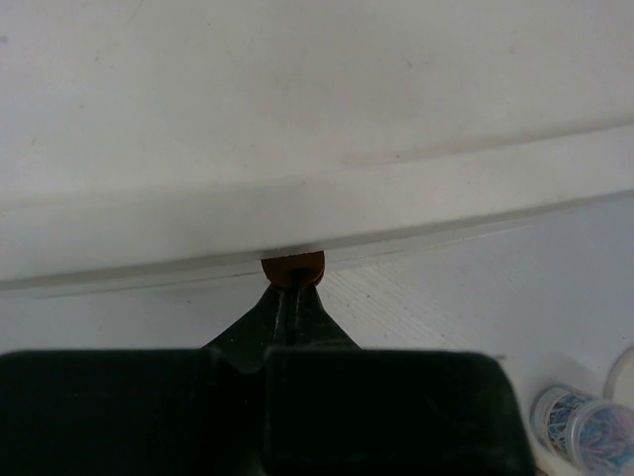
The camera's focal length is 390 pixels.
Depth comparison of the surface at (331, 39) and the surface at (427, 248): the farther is the surface at (427, 248).
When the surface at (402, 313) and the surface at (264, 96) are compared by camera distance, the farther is the surface at (402, 313).
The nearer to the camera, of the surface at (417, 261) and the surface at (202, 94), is the surface at (202, 94).
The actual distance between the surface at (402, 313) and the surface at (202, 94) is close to 28 cm.
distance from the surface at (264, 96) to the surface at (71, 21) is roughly 5 cm
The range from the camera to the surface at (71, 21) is 9 cm.
